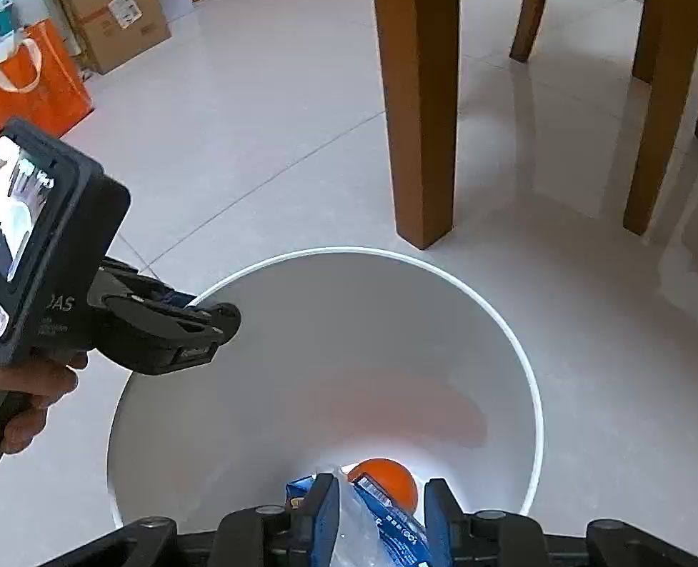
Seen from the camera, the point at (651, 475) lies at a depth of 0.442 m.
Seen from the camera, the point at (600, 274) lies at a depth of 0.605 m.
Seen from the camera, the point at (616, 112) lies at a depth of 0.829 m.
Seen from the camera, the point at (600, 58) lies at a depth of 0.965 m.
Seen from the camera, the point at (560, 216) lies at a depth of 0.674 m.
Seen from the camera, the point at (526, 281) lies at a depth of 0.611 m.
